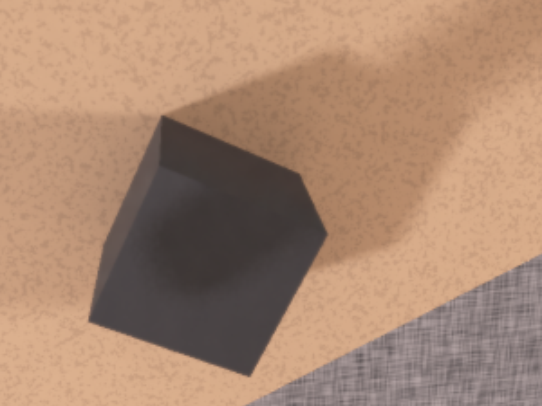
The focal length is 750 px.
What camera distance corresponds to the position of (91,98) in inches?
6.66

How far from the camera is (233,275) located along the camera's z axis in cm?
15.0

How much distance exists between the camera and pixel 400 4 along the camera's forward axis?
17.0 cm

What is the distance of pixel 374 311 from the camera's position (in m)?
0.200

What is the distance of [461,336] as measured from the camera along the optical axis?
0.323 m

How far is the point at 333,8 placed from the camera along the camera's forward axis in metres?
0.168

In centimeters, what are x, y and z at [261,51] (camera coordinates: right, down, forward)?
(-0.2, -3.5, 17.0)

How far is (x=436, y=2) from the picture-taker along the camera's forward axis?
171mm

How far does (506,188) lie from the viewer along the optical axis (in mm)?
191
